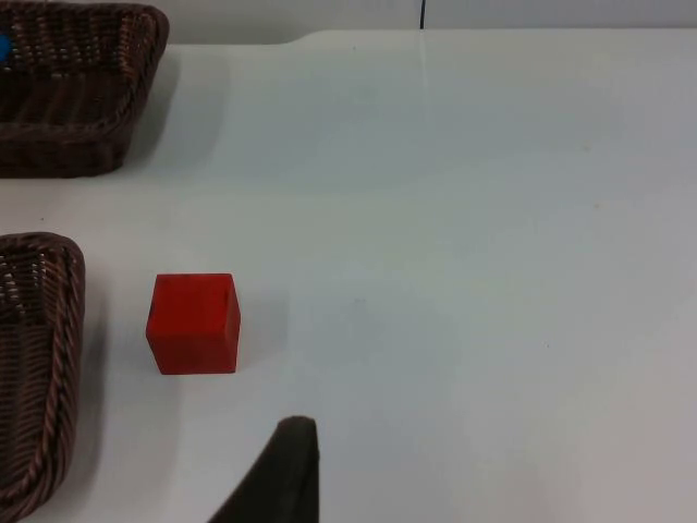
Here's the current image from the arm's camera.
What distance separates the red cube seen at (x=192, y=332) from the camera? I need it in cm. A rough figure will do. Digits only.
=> 40
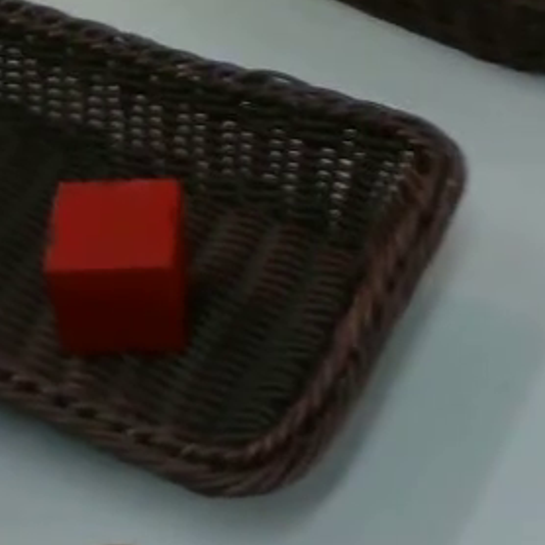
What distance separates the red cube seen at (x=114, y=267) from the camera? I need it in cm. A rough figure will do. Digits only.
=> 45
